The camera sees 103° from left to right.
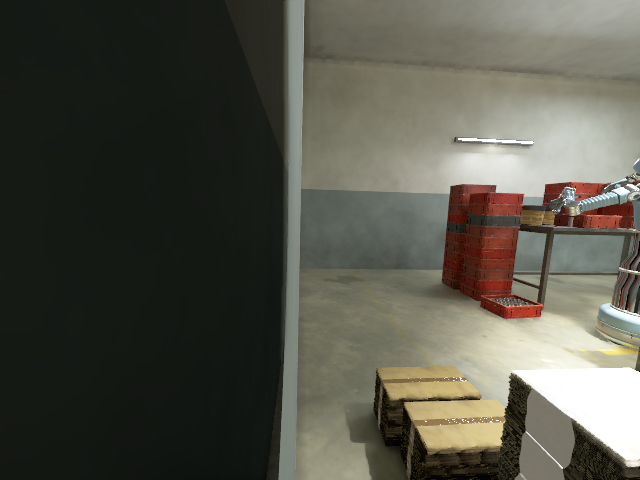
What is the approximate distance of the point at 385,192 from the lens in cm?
389.9

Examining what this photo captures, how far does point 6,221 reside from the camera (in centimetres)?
8.9

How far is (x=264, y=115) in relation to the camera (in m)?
0.689

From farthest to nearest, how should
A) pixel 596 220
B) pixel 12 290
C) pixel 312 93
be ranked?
pixel 312 93, pixel 596 220, pixel 12 290

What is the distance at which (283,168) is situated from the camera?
57.37 inches

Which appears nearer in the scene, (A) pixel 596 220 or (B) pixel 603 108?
(A) pixel 596 220

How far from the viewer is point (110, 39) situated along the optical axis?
13.5cm

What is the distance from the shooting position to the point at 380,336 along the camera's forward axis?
1.919 meters

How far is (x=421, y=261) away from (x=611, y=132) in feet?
11.780

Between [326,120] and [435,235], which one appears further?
[435,235]

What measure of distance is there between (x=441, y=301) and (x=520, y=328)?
694mm

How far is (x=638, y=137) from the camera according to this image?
4.085m

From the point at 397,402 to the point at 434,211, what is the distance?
3.501 m

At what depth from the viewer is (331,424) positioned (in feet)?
3.705

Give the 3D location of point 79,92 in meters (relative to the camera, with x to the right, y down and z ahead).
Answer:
(-0.109, -0.067, 0.117)

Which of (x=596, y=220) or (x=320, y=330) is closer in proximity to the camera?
(x=320, y=330)

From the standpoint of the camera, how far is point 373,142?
3791 mm

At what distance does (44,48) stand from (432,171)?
433.0cm

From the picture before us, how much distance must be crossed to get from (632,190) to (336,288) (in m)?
2.512

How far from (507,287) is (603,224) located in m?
0.975

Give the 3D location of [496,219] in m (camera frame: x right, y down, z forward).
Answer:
(1.800, -0.209, 2.628)

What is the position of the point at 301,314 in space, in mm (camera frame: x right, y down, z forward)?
(-163, 656, 2270)

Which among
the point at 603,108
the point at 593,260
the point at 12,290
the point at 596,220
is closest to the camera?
the point at 12,290
